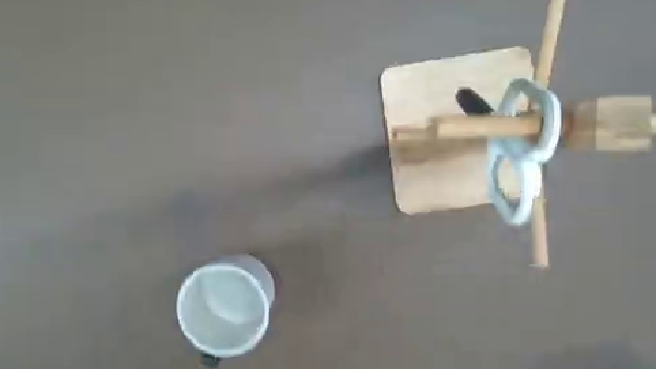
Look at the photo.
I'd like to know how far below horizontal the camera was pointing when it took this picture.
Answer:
85°
